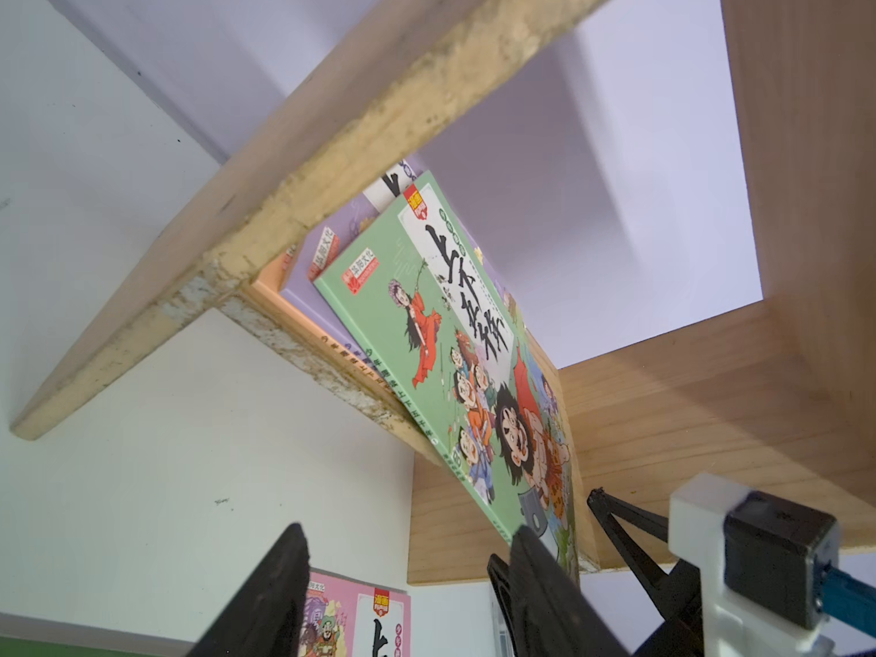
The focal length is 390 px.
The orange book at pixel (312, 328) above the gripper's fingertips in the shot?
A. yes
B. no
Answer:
A
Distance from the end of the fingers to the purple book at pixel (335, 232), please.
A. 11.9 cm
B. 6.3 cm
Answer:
A
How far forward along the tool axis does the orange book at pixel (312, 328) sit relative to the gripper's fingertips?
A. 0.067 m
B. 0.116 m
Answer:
A
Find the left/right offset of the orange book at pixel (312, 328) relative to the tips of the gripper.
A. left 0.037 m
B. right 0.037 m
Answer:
A
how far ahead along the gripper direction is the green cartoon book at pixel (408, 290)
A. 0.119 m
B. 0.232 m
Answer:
A
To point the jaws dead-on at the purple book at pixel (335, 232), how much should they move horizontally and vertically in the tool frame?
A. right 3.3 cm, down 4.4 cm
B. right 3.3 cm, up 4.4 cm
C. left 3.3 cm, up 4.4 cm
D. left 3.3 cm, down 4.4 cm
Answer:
C
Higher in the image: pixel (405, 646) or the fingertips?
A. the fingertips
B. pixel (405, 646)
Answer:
A
